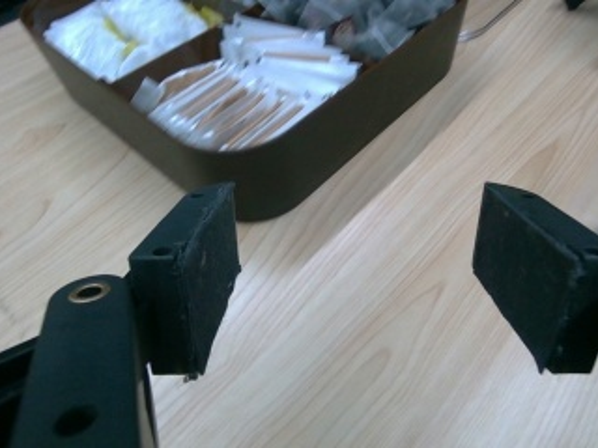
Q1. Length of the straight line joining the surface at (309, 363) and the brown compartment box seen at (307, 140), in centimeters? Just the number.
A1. 11.9

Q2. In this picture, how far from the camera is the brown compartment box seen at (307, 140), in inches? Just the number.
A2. 8.9

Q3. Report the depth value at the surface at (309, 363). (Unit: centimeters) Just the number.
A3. 20.7

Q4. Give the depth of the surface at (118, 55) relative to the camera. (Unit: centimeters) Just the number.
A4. 30.9

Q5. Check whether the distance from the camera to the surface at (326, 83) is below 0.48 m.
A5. Yes.

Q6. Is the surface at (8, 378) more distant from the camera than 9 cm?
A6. No.

